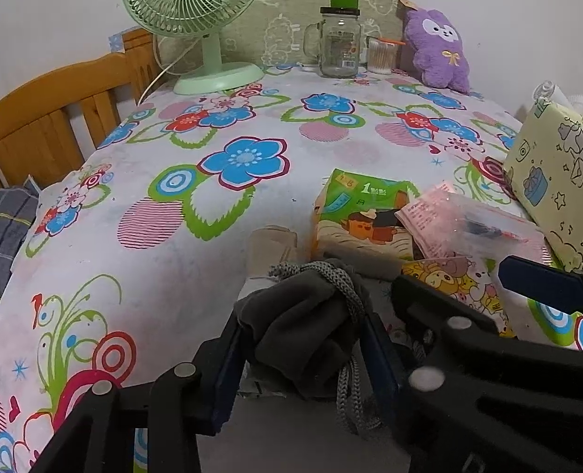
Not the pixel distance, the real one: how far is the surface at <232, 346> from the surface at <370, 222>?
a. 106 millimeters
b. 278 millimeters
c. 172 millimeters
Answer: a. 106 millimeters
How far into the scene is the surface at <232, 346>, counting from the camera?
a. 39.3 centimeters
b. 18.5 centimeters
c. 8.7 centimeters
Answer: c. 8.7 centimeters
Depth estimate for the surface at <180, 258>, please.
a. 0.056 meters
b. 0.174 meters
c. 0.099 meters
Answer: b. 0.174 meters
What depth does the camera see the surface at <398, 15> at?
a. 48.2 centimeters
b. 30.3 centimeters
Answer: a. 48.2 centimeters
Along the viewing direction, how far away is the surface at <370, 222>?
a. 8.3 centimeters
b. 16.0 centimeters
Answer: b. 16.0 centimeters
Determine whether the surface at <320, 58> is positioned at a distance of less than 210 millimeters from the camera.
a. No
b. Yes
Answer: a. No
